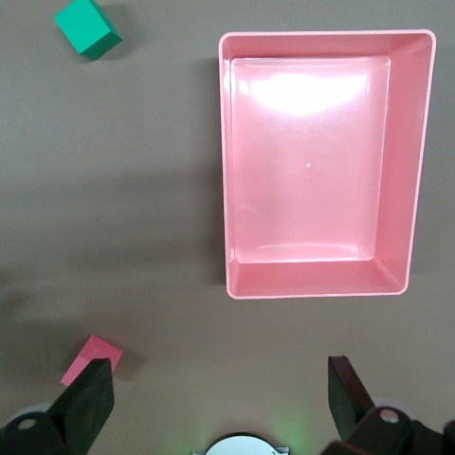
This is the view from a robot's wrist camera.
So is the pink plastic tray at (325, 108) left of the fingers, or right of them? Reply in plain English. Relative to the gripper, the pink plastic tray at (325, 108) is on the right.
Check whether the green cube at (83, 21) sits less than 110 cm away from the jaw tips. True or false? True.
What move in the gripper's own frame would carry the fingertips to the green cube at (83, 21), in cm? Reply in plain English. Using the gripper's own axes, the move from the fingertips to the green cube at (83, 21) is 17.9 cm left, 27.5 cm up and 30.5 cm forward.
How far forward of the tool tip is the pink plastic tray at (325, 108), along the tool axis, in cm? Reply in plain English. The gripper's remaining advance to be level with the pink plastic tray at (325, 108) is 37.3 cm.
